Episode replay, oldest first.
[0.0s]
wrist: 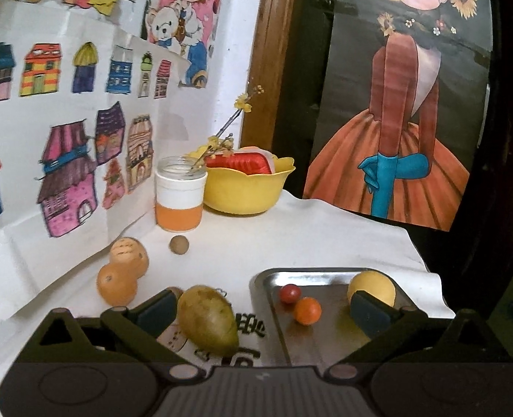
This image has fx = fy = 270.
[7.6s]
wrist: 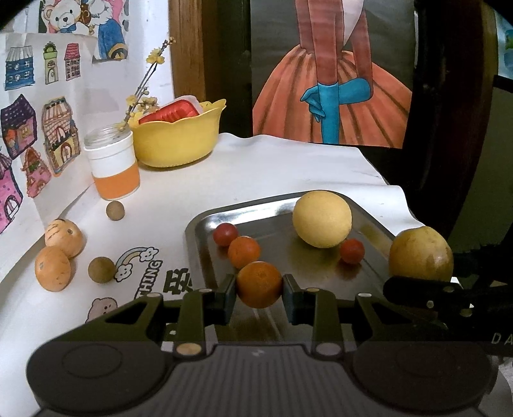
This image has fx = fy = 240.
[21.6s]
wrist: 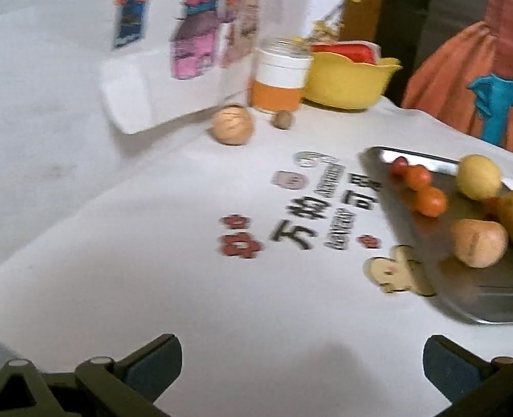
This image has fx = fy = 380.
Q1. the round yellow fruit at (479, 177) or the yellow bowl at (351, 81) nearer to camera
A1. That's the round yellow fruit.

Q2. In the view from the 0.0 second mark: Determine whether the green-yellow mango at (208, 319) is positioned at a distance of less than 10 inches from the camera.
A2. yes

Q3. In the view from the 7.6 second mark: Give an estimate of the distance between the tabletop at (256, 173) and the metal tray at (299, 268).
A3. Estimated: 8.5 inches.

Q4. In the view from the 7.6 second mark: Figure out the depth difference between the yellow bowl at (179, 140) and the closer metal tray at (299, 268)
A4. Approximately 5.6 inches.

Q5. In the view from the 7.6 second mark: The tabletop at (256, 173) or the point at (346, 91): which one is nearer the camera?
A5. The tabletop at (256, 173) sits closer.

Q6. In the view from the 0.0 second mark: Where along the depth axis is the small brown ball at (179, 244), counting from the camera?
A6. The depth is 14.5 inches.

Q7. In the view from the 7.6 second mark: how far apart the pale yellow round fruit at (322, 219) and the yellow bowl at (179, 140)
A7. They're about 10.7 inches apart.

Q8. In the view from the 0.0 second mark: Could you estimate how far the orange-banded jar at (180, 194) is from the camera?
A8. The depth is 15.8 inches.

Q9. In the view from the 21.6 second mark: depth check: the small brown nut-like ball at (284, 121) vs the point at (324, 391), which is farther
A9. It would be the small brown nut-like ball at (284, 121).

